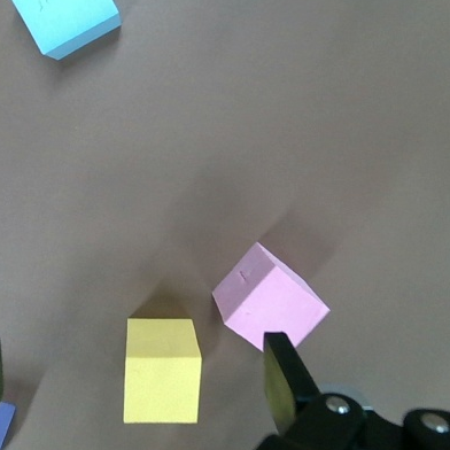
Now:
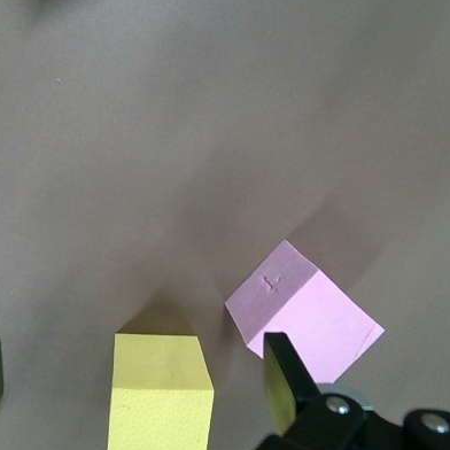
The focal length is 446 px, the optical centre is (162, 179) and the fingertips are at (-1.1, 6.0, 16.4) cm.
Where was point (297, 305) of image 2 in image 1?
[261, 292]
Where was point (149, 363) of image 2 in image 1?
[154, 340]
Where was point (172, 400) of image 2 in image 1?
[171, 369]
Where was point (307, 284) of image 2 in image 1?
[268, 276]
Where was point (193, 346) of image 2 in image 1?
[188, 326]
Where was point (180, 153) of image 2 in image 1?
[172, 178]
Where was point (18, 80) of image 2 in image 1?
[46, 130]
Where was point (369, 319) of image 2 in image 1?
[317, 301]
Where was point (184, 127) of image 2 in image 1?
[174, 159]
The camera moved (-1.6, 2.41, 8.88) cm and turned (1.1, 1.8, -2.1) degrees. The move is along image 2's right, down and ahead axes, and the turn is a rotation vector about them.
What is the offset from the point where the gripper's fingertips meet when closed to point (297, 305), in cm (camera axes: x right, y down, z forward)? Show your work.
Same point in image 1: (261, 292)
Lens distortion: small
Without the rotation = (261, 292) rotated by (-1.1, -1.8, 2.1) degrees = (243, 304)
Parallax in x = 243 - 297 = -54 px
Pixels from centre = 243 - 162 = 81 px
Depth = (focal length · move right - pixels from centre · move ahead) / parallax = (446 · (-1.6) - 81 · 8.88) / (-54) = (-713.6 - 719.28) / (-54) = -1432.88 / (-54) = 26.5 cm
Right of the camera = (x - centre x) · depth / focal length = (297 - 162) · 26.5 / 446 = 8.0 cm
Down from the camera = (y - centre y) · depth / focal length = (305 - 179) · 26.5 / 446 = 7.5 cm
Offset = (right, down, depth) - fingertips = (8.0, 7.5, 26.5) - (-1.1, 6.0, 16.4) = (9.1, 1.5, 10.1) cm
Would the fingertips close on that exact spot? no
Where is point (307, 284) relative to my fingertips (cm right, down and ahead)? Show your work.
Same point in image 1: (268, 276)
Lens distortion: small
Without the rotation = (268, 276) rotated by (-1.1, -1.8, 2.1) degrees = (250, 288)
Parallax in x = 250 - 307 = -57 px
Pixels from centre = 250 - 162 = 88 px
Depth = (focal length · move right - pixels from centre · move ahead) / parallax = (446 · (-1.6) - 88 · 8.88) / (-57) = (-713.6 - 781.44) / (-57) = -1495.04 / (-57) = 26.2 cm
Right of the camera = (x - centre x) · depth / focal length = (307 - 162) · 26.2 / 446 = 8.5 cm
Down from the camera = (y - centre y) · depth / focal length = (284 - 179) · 26.2 / 446 = 6.2 cm
Offset = (right, down, depth) - fingertips = (8.5, 6.2, 26.2) - (-1.1, 6.0, 16.4) = (9.6, 0.2, 9.8) cm
Would the fingertips close on that exact spot? no
